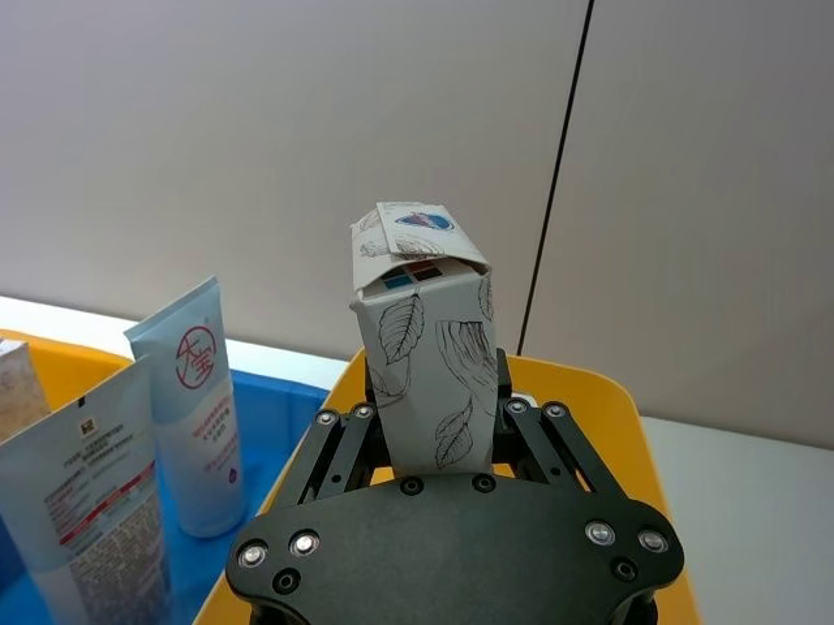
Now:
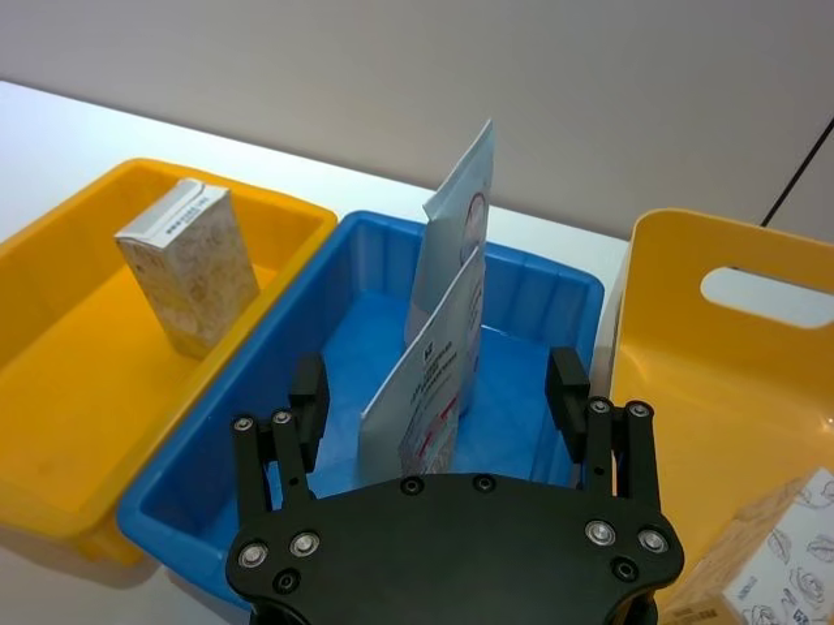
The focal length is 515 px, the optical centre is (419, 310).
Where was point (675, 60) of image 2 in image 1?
hidden
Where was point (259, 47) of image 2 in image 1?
[104, 235]
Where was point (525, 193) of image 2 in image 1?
[333, 342]
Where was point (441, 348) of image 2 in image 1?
[108, 428]
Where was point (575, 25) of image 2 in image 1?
[340, 214]
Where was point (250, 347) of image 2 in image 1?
hidden
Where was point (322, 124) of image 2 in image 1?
[160, 294]
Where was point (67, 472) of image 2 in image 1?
out of view
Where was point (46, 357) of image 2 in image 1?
out of view
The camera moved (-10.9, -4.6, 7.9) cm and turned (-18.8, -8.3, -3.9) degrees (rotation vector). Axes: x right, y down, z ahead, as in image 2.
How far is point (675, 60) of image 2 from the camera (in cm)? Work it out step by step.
Same point in image 1: hidden, so can't triangulate
Depth ≈ 36.5 cm
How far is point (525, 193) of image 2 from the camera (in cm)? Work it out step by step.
Same point in image 1: (333, 342)
Lens distortion: small
Without the rotation = (333, 342) rotated by (18.8, 8.3, 3.9) degrees = (411, 167)
Disparity in x = 411 - 525 = -114 px
Pixels from centre = 411 - 419 = -8 px
Depth = (focal length * move right - pixels from centre * move ahead) / disparity = (515 * (-10.9) - (-8) * 7.9) / (-114) = (-5613.5 - (-63.2)) / (-114) = -5550.3 / (-114) = 48.7 cm
